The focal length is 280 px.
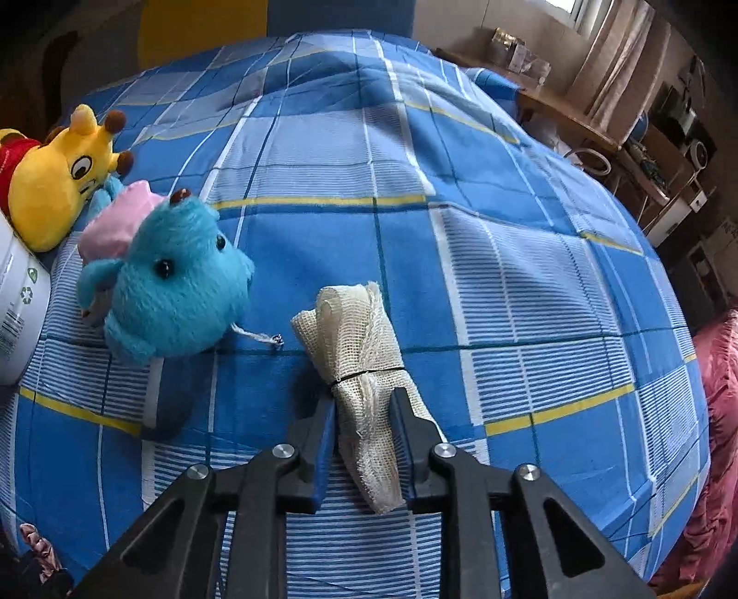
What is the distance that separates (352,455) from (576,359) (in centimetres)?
15.9

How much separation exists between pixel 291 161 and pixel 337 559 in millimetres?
264

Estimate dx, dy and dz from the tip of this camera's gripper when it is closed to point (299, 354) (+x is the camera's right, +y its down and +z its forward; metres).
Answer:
(-0.032, -0.020, 0.008)

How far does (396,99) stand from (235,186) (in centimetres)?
19.4

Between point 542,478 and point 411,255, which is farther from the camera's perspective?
point 411,255

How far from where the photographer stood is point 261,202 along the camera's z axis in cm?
17.8

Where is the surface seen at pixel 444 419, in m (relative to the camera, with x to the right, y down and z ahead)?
(0.040, 0.048, 0.130)

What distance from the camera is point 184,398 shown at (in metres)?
0.119

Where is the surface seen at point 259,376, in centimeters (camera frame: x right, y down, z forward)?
(-5.0, 2.7, 13.0)

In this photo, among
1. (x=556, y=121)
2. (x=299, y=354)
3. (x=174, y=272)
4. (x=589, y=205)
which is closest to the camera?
(x=174, y=272)

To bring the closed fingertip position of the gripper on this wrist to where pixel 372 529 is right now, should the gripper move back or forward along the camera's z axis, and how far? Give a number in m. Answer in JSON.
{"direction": "back", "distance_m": 0.027}

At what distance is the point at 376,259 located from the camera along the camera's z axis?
166 millimetres

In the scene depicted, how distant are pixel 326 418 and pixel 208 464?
69 millimetres

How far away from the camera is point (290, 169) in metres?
0.194

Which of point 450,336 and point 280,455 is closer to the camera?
point 280,455

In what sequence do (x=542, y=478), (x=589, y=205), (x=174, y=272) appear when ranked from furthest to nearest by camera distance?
(x=589, y=205) > (x=174, y=272) > (x=542, y=478)

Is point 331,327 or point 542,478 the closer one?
point 542,478

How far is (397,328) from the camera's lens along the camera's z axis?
0.488 ft

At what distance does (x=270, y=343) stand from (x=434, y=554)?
133 mm

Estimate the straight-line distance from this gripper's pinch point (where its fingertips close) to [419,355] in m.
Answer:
0.037

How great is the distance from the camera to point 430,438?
0.282ft

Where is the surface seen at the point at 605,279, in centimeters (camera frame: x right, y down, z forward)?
(22.6, -3.9, 19.0)

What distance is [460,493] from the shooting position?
6.0 centimetres

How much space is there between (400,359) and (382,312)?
0.071 feet

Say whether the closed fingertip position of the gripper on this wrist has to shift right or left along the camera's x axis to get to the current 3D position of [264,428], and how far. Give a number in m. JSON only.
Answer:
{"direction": "left", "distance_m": 0.047}

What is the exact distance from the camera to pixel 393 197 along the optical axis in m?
0.187

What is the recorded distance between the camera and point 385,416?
0.111 meters
